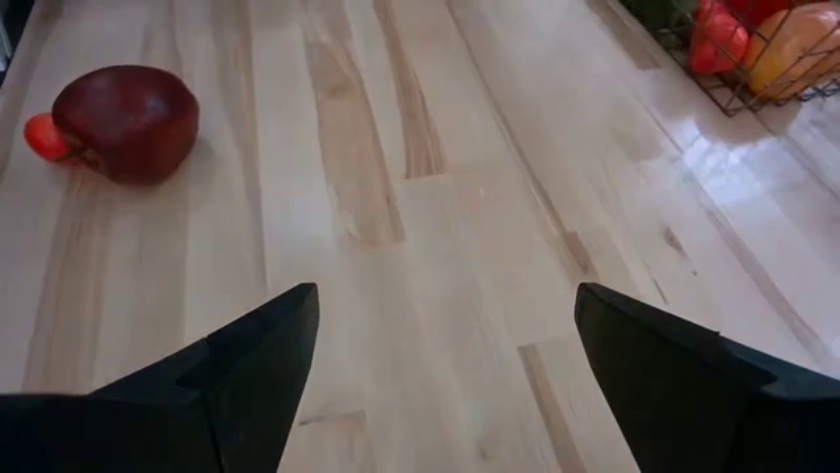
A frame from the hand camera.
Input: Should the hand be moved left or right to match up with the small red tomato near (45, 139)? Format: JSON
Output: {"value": "left"}
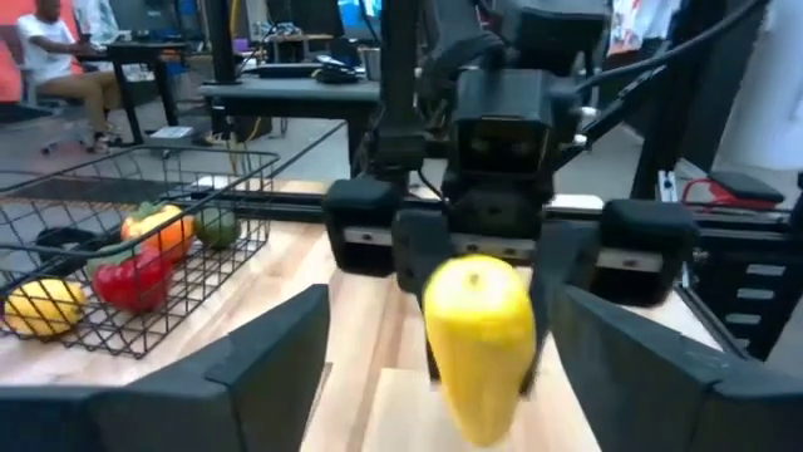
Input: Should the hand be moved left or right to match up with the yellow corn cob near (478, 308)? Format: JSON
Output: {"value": "right"}
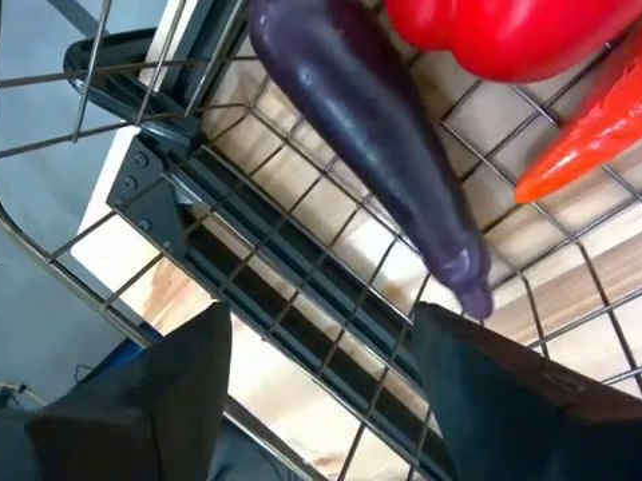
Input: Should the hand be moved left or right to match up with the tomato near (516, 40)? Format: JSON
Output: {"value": "right"}
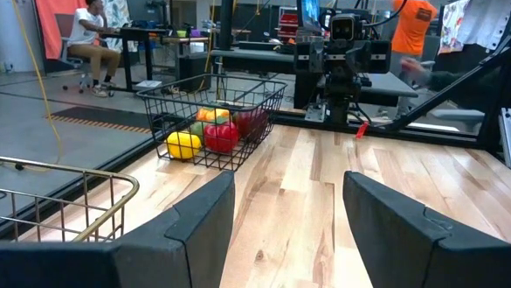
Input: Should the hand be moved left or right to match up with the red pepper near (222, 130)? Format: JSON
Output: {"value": "left"}
